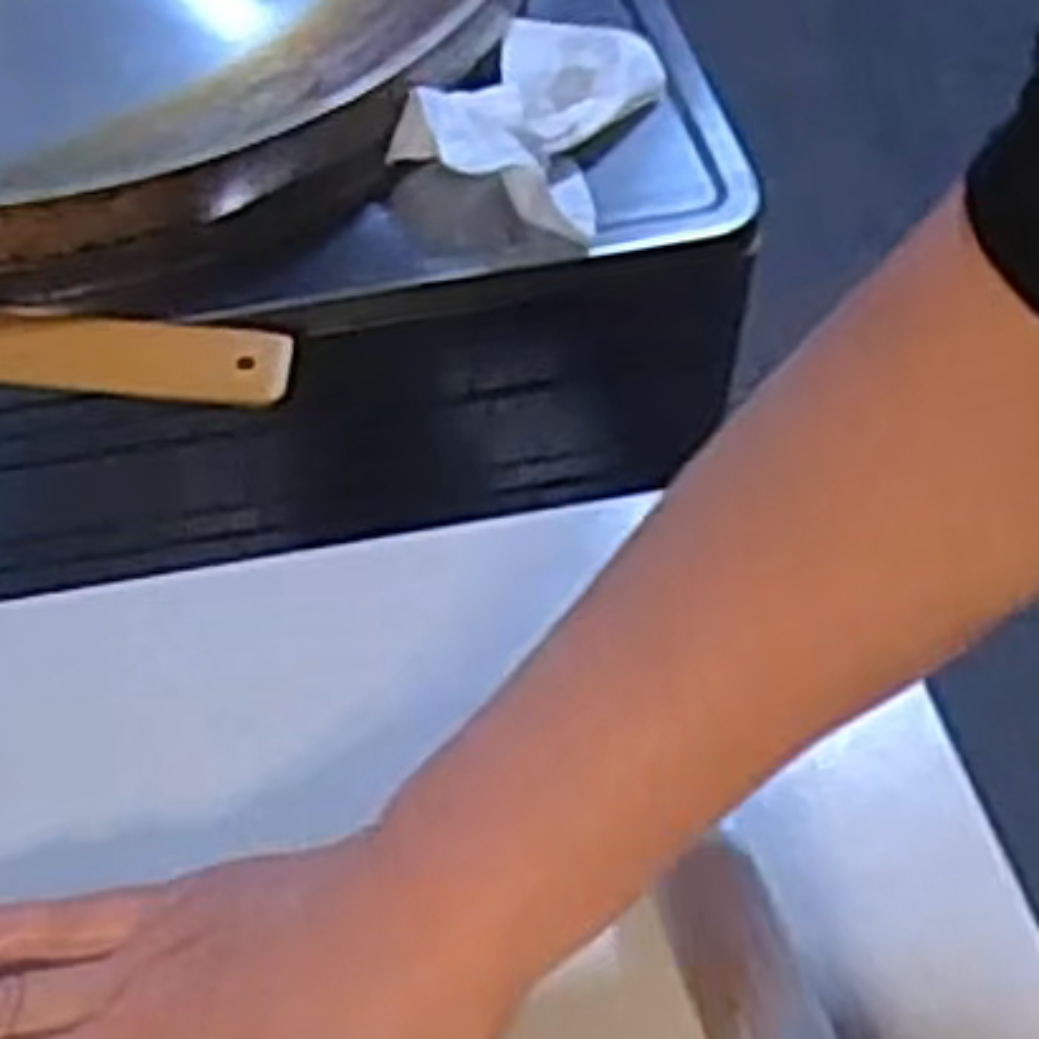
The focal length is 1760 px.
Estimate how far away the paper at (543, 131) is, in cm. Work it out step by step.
Edge pixels: (393, 134), (597, 230)
True size ≈ 10.5 cm
Size in pixels = √((597 − 393)² + (230 − 134)²) = 225 px
Depth = focal length × true size / size in pixels = 1760 × 10.5 / 225 = 82.1 cm
